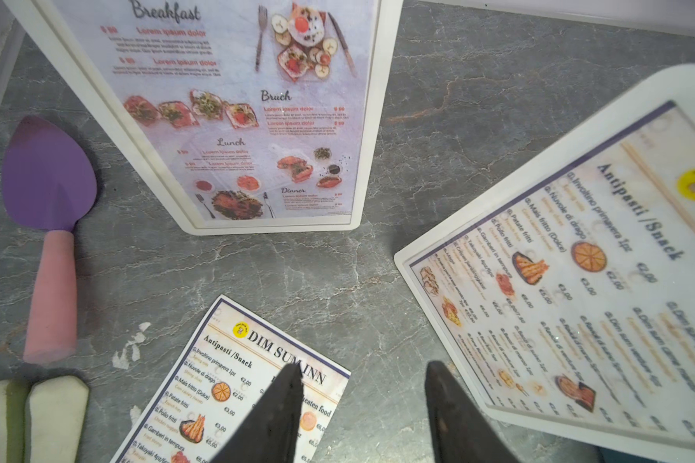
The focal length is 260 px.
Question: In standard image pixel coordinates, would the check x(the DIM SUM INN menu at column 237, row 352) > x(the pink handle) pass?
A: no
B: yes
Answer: B: yes

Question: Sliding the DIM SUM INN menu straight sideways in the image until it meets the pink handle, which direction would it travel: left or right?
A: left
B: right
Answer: A: left

